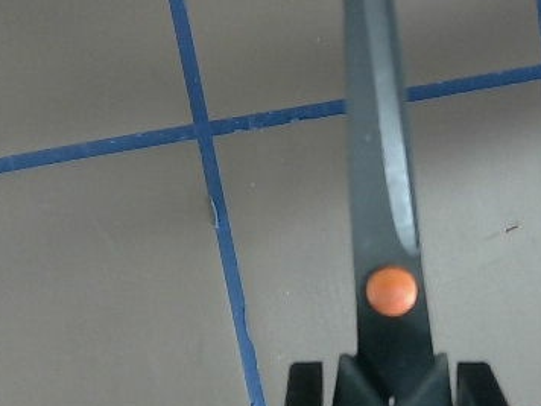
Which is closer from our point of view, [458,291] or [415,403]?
[415,403]

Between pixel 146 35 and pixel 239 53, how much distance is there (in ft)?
0.197

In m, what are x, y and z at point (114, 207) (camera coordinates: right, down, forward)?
(-0.101, 0.003, 0.470)

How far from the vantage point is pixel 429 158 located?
1.551 feet

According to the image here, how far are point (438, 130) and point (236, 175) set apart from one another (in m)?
0.140

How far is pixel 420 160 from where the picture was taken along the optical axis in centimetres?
47.3

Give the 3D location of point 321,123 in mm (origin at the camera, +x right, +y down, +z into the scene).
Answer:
(34, -53, 469)

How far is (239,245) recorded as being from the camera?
473mm

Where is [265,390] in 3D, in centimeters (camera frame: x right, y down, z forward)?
(-0.3, 12.7, 48.1)

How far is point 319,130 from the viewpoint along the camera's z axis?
46.9 centimetres

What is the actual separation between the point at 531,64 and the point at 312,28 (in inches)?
5.99

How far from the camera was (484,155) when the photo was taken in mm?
473

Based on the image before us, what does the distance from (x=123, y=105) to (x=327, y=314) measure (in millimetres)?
192

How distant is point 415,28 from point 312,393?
0.368m

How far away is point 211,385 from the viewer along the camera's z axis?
480 millimetres

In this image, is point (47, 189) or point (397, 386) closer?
point (397, 386)

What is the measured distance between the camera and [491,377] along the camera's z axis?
0.148 meters

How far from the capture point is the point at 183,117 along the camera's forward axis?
46.7cm

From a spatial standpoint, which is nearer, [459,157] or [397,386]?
[397,386]

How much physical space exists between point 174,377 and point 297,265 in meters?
0.111

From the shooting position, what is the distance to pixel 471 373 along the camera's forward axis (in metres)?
0.152
